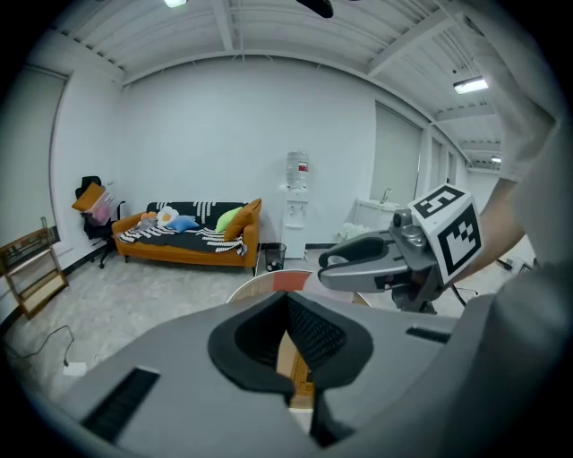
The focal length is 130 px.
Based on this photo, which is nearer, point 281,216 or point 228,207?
point 228,207

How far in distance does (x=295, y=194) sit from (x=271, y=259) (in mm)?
764

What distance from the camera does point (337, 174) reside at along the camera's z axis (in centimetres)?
173.9

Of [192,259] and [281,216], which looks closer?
[192,259]

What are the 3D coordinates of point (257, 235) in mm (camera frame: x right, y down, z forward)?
(-268, 87, 1261)

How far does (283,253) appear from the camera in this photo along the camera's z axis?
57.90 inches

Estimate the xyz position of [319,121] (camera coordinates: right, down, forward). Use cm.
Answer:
(44.4, -140.2, 149.7)

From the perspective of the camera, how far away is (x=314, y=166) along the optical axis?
167.1 centimetres

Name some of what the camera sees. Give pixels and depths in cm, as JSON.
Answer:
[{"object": "orange sofa", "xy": [186, 257], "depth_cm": 106.5}]

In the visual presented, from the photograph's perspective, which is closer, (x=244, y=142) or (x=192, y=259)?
(x=192, y=259)

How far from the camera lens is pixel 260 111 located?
1374mm

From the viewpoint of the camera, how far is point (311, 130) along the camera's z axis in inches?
59.98

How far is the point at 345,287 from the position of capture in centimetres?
14.7

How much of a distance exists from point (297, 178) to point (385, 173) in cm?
166.8

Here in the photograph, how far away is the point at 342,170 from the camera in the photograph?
1729 mm

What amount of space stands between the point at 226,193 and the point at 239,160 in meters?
0.449

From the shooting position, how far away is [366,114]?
4.993 ft

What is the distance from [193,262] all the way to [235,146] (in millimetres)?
1400
